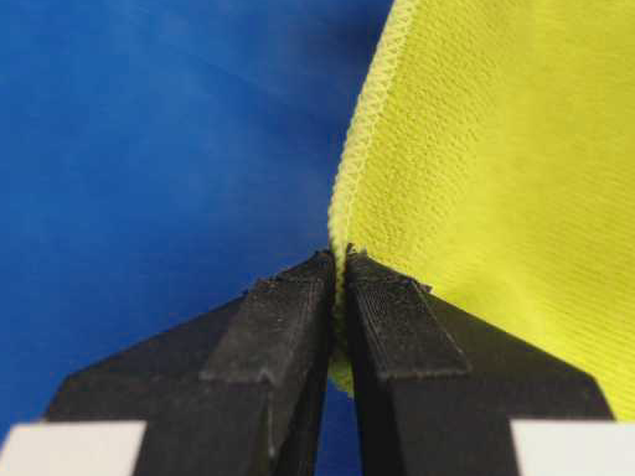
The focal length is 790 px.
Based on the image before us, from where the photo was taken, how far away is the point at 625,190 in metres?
0.190

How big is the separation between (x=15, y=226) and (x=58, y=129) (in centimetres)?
3.1

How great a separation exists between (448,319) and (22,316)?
0.430 ft

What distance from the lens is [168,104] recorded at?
0.220 metres

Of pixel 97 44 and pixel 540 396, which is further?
pixel 97 44

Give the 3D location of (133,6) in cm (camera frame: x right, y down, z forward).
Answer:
(-5.5, -6.9, 23.8)

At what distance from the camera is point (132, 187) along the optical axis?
0.209 metres

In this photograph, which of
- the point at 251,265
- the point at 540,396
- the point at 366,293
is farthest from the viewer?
the point at 251,265

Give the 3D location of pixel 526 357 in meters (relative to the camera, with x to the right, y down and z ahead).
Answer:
(0.023, 0.013, 0.085)

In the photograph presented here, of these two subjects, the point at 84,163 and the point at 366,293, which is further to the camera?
the point at 84,163

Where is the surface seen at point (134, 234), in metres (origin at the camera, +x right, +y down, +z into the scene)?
(-0.047, -0.001, 0.203)

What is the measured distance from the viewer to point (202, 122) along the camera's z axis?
21.6 centimetres

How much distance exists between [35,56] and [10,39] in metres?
0.012

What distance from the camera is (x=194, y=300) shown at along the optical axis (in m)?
0.192

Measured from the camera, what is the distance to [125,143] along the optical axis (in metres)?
0.216

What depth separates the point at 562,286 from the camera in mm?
188

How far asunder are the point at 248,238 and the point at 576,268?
8.0cm

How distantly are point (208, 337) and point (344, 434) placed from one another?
3.61 inches

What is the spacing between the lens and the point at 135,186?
209 millimetres

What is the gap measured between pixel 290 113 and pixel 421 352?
0.135 meters

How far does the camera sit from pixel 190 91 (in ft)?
0.725

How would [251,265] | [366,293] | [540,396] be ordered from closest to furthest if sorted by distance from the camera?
1. [540,396]
2. [366,293]
3. [251,265]

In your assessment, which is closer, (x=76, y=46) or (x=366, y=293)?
(x=366, y=293)
